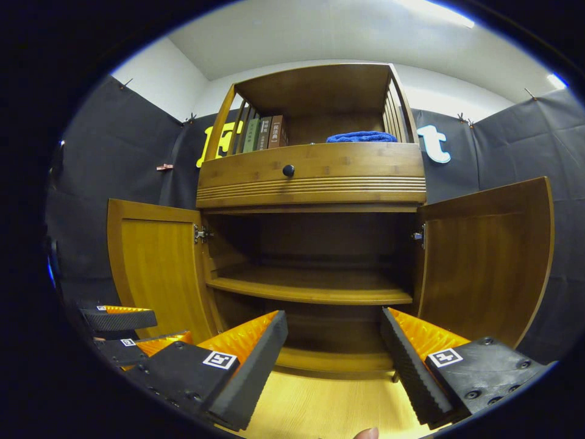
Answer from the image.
In this image, the depth of pixel (236, 342) is roughly 0.094 meters.
The range from the camera to pixel (249, 252) is 0.730 meters.
The photo places pixel (439, 238) at a depth of 0.256 meters.
